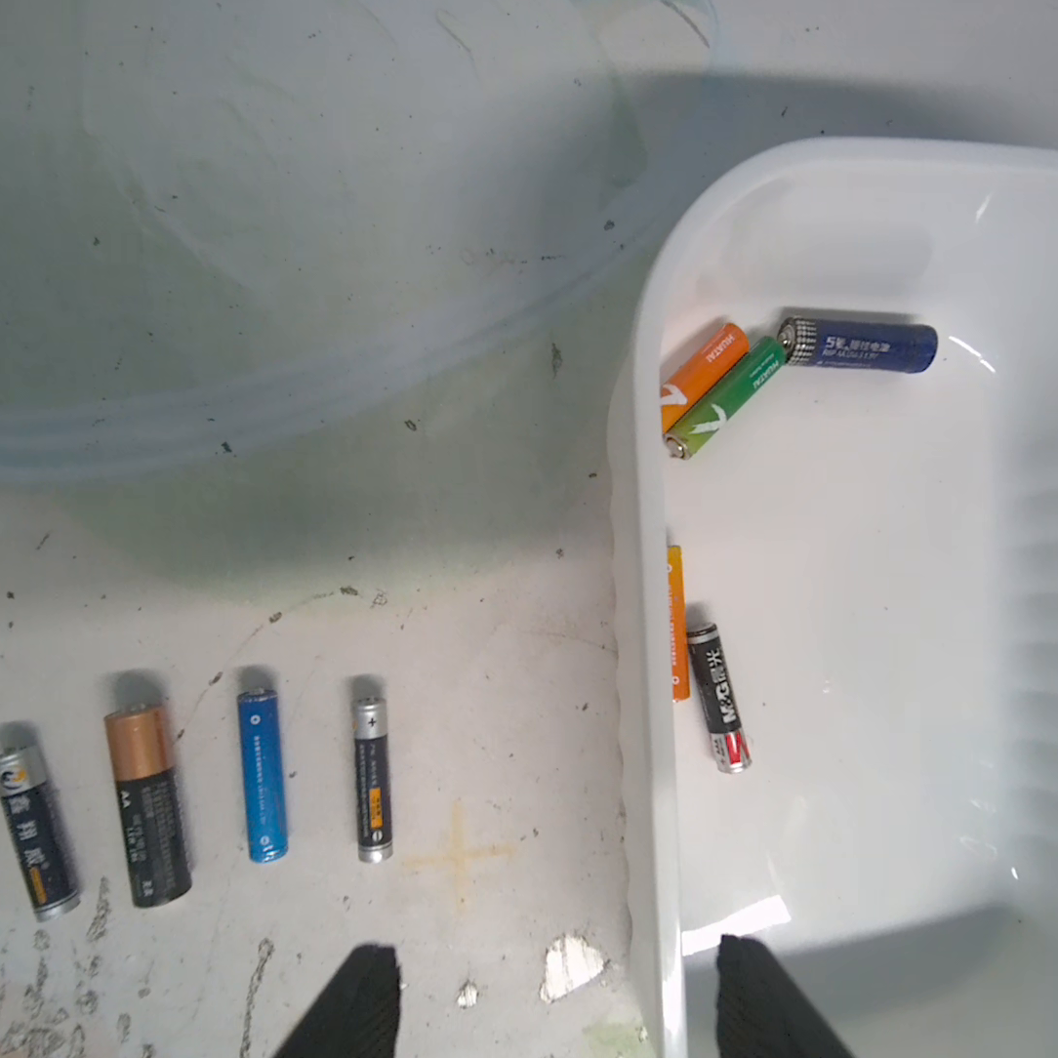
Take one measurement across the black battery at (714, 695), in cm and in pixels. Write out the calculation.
Real size ≈ 4.3 cm
Edges: (697, 626), (735, 773)
Apparent size = √((735 − 697)² + (773 − 626)²) = 152 px
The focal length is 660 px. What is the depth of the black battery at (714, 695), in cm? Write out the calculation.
Depth = focal length × real size ÷ apparent size = 660 × 4.3 ÷ 152 = 18.7 cm
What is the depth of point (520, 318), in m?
0.193
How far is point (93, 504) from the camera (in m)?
0.176
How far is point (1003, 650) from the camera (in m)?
0.221
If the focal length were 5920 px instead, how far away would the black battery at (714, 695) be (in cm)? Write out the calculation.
Depth = focal length × real size ÷ apparent size = 5920 × 4.3 ÷ 152 = 167.5 cm
